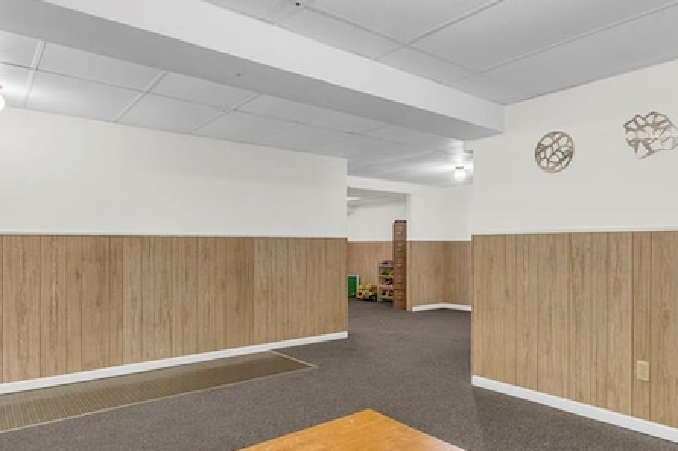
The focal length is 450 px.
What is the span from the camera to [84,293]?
4.61m

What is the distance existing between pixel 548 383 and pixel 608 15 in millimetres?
2657

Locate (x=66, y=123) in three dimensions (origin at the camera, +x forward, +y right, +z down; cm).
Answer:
(466, -255, -95)

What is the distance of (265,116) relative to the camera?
443 cm

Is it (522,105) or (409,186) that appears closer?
(522,105)

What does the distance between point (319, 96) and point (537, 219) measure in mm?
2008

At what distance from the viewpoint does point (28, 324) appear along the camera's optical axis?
14.3 feet

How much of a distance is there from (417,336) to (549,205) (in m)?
3.29

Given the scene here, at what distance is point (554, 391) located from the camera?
3.38 metres

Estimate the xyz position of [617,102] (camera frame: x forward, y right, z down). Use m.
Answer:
(3.10, 2.03, -0.89)

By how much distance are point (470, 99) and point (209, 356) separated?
12.7 feet

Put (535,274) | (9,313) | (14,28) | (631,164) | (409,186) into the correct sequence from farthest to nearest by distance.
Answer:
(409,186) → (9,313) → (535,274) → (631,164) → (14,28)

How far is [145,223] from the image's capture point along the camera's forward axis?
4.99 meters

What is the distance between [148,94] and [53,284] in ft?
6.63

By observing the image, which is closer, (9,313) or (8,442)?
(8,442)

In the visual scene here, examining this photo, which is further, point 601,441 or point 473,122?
point 473,122

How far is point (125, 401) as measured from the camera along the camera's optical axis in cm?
388

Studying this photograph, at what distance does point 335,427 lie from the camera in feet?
6.61

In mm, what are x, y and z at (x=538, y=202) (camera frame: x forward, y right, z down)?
(3600, 1672, -189)

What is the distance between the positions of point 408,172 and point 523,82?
3.98 metres

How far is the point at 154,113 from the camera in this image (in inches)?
175

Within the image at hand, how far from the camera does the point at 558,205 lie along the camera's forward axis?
346 cm

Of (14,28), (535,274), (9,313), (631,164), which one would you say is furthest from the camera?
(9,313)
